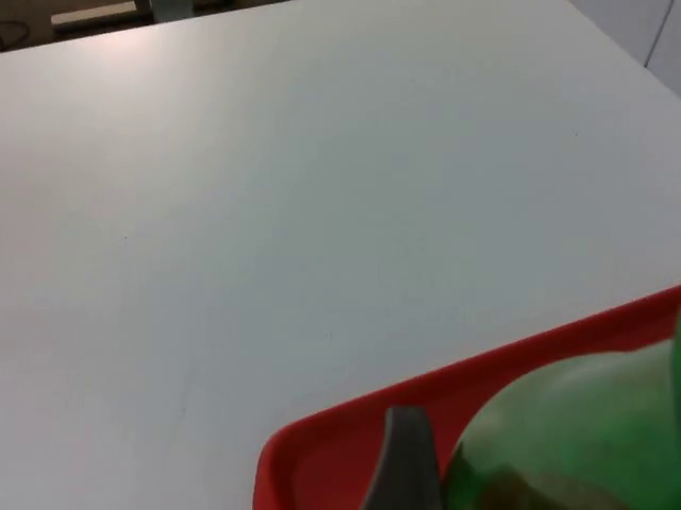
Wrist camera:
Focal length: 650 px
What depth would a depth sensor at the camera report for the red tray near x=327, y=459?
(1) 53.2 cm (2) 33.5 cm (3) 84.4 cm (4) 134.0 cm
(2)
